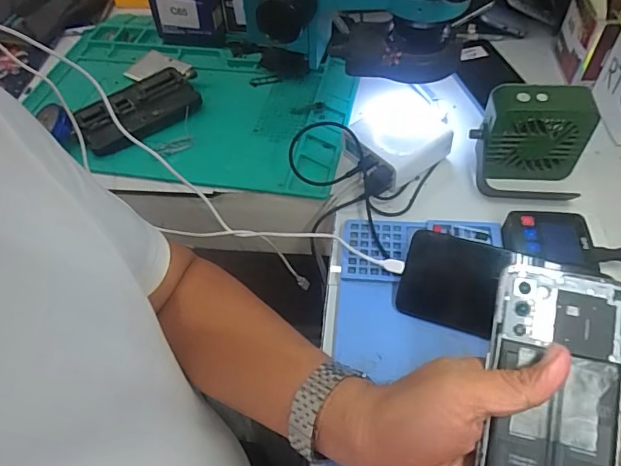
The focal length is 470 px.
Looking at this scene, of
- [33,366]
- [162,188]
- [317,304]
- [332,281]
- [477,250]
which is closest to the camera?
[33,366]

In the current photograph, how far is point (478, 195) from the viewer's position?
50.5 cm

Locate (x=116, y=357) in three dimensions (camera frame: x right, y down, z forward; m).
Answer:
(-0.116, 0.075, 0.283)

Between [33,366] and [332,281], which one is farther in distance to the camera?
[332,281]

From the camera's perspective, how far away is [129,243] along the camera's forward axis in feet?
1.04

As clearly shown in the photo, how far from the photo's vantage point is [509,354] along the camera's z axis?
0.27 metres

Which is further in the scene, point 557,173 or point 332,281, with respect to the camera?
point 557,173

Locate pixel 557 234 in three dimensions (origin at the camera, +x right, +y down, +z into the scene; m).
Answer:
(0.221, 0.001, 0.423)

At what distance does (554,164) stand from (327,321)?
0.28 metres

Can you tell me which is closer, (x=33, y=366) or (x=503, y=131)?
(x=33, y=366)

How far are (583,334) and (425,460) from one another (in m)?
0.11

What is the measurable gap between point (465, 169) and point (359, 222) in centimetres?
14.9

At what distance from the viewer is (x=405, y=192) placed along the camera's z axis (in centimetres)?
50.9

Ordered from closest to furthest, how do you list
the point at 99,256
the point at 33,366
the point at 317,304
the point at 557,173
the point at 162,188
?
1. the point at 33,366
2. the point at 99,256
3. the point at 557,173
4. the point at 162,188
5. the point at 317,304

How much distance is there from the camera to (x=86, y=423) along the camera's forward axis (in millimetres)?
251

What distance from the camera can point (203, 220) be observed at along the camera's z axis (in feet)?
1.84

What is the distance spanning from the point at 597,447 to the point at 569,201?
0.29 metres

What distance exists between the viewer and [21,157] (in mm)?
249

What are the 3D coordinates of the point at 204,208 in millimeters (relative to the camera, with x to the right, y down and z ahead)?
(-123, -28, 551)

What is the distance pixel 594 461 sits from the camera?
0.813ft

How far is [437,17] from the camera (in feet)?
1.37

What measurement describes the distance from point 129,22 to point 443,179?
1.854 feet

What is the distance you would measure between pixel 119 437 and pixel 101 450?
16 millimetres
